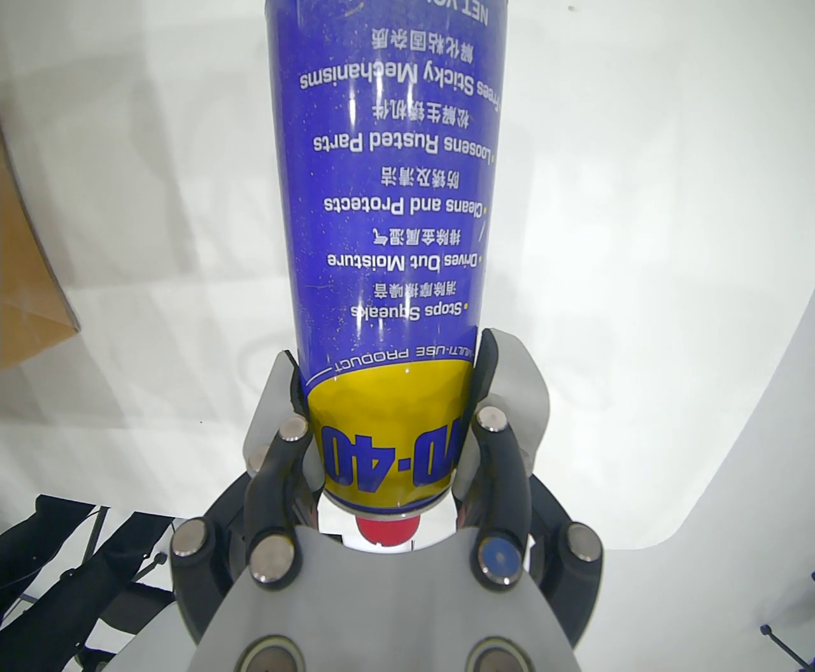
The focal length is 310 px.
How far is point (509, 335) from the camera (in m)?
0.106
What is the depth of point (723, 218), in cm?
14.2
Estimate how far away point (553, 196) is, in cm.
14.6
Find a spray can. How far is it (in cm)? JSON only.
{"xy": [389, 189], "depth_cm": 6.8}
